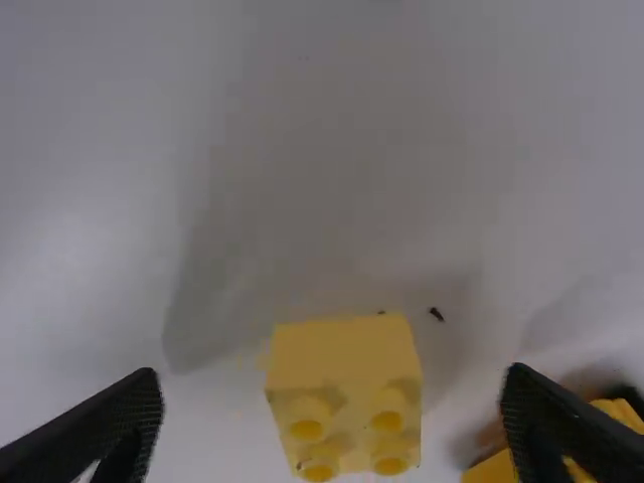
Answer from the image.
Q: My fingers vs the yellow block @ <344, 367>: how far apart, left to right?
A: right 0.2 cm
Q: Up or down, in the image from the gripper's camera, to point the fingers at the yellow block @ <344, 367>?
A. down
B. up
A: B
Q: depth from camera for the yellow block @ <344, 367>
A. 4.2 cm
B. 1.3 cm
C. 2.3 cm
D. 7.7 cm
A: D
